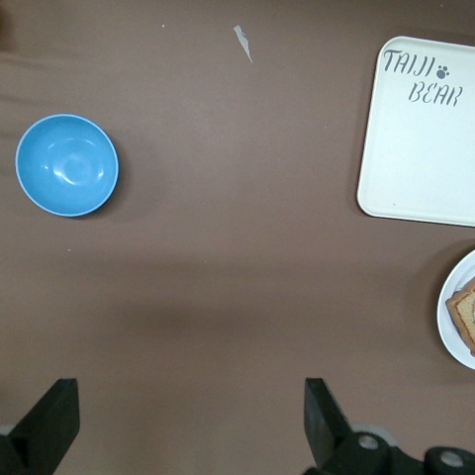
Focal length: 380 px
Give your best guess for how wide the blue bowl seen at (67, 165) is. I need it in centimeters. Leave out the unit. 13
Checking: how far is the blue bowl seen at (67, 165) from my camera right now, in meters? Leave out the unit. 0.55
